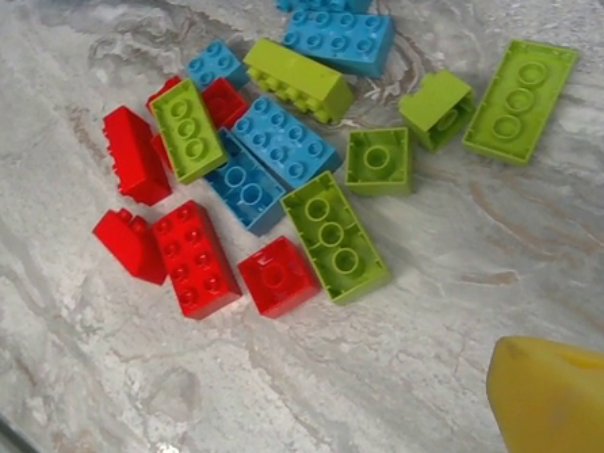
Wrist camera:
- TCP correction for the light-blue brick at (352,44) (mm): right 76, then up 4
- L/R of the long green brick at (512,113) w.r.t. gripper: right
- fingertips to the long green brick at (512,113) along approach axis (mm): 184
